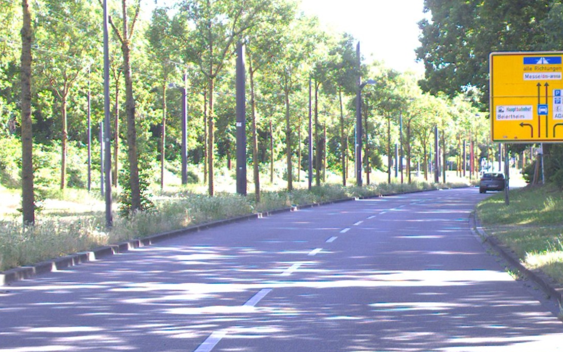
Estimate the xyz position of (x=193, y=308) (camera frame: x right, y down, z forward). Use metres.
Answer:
(-0.93, 1.39, 18.77)

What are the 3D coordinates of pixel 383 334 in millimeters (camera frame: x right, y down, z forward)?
(917, 1416, 15959)

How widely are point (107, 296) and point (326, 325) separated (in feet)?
13.7

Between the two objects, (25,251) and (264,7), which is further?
(264,7)

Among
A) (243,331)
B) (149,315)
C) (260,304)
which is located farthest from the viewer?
(260,304)

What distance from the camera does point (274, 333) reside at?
1592 cm

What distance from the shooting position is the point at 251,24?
171ft

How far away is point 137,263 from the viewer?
27.4 metres

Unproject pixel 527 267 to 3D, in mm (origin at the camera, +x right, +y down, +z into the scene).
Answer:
(3712, 1369, 26698)

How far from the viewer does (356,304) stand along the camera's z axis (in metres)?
19.4

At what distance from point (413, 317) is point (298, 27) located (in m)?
36.1

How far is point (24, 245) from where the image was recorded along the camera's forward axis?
2379 centimetres

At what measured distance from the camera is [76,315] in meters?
17.9

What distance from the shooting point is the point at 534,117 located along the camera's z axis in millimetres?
58208

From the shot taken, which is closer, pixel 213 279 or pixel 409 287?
pixel 409 287

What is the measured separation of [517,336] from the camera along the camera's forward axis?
15893 mm

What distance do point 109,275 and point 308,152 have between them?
48.1 metres

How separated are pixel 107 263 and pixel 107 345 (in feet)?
40.8

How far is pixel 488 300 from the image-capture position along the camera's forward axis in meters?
19.9

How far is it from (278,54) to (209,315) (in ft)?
152

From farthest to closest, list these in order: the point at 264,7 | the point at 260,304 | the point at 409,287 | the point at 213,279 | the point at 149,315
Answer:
the point at 264,7 > the point at 213,279 > the point at 409,287 > the point at 260,304 > the point at 149,315

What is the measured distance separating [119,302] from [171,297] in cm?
108

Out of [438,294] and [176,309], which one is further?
[438,294]
